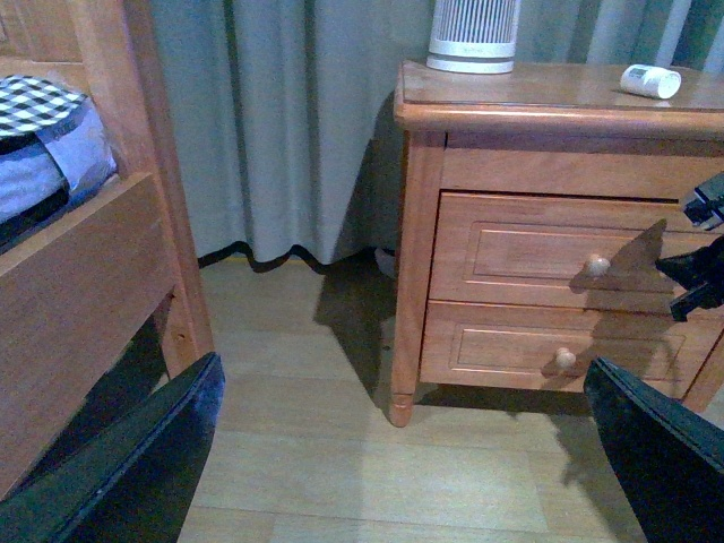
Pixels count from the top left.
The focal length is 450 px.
Query: Looking at this photo, what's the depth of the white ribbed appliance? No need to be exact. Don't guess: give 'NOT_FOUND' if it isn't shown.
Result: around 61 cm
Query: Is the gap between the camera and point column 438, row 256 smaller than 40 cm? Return a boolean.
Result: false
Query: From where this photo was taken, how far away is the medicine bottle? No need to be exact. Don't guess: give 'NOT_FOUND' if it isn't shown.
Result: around 46 cm
Query: Of point column 363, row 287 and point column 641, row 192, which lies nearer to the camera?
Result: point column 641, row 192
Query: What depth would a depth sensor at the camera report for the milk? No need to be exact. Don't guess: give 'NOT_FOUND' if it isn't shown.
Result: NOT_FOUND
